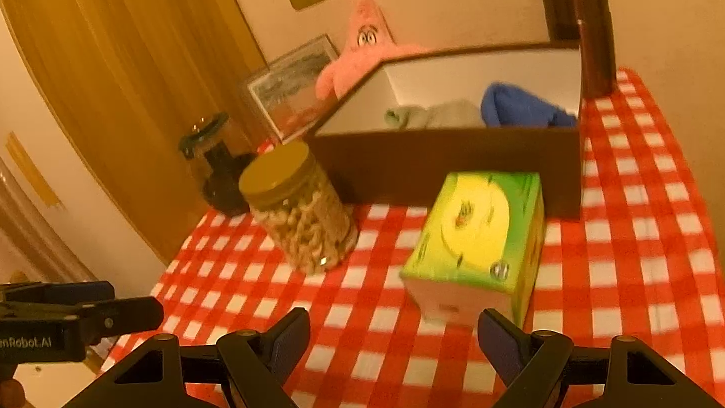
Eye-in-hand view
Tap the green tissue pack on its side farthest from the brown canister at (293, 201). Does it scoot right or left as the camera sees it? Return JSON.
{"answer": "left"}
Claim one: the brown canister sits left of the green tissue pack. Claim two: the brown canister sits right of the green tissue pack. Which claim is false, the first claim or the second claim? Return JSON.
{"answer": "the second claim"}
